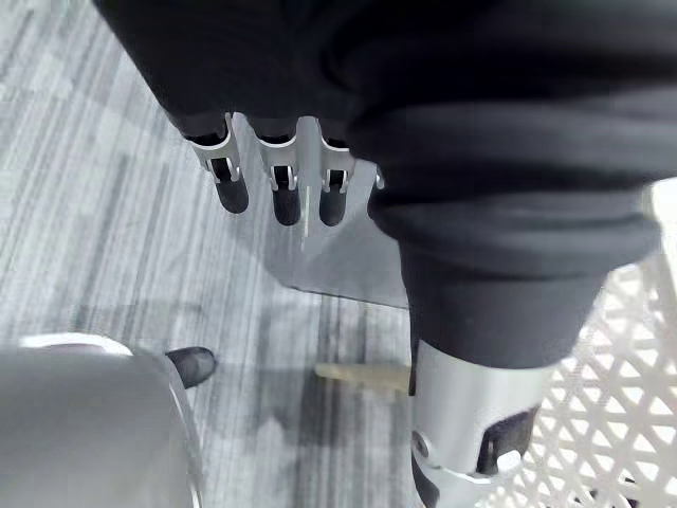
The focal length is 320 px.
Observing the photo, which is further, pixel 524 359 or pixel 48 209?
pixel 48 209

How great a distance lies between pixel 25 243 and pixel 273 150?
1.944 feet

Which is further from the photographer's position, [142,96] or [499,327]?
[142,96]

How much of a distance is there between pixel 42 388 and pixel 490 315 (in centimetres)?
20.5

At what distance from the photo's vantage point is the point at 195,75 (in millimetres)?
64

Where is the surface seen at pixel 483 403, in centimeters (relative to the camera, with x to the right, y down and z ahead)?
(3.6, 3.6, 8.4)

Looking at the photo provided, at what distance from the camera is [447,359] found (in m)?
0.08

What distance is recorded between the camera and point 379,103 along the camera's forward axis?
55 millimetres

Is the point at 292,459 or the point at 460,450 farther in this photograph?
the point at 292,459

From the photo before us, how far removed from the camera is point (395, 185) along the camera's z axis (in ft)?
0.21

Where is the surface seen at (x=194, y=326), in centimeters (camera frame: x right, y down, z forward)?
(-26.2, 10.4, 54.9)

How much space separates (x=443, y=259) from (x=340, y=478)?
0.63 meters

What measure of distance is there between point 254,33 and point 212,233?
594 mm

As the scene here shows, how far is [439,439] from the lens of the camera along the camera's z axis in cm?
10.5

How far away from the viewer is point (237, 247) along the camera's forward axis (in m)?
0.60

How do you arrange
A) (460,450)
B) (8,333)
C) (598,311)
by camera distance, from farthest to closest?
(8,333), (598,311), (460,450)

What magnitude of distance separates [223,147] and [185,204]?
526 mm

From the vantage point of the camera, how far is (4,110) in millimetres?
526

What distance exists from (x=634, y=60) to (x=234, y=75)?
62mm

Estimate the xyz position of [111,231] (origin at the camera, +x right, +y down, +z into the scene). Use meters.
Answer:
(-0.398, -0.058, 0.542)

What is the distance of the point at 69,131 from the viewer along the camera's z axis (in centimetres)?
55.4

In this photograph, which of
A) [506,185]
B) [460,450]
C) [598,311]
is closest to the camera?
[506,185]

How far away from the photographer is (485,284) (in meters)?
0.07
